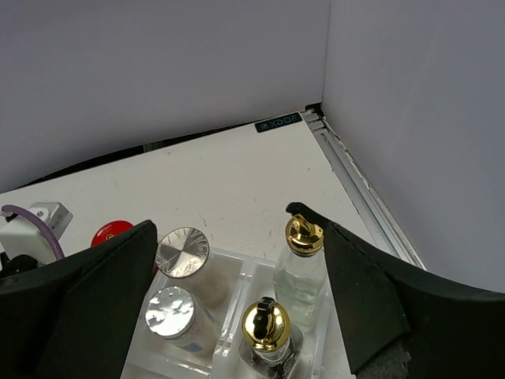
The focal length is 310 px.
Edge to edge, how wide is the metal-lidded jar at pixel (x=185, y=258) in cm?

6.4

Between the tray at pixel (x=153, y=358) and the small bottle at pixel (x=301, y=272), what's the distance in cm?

27.5

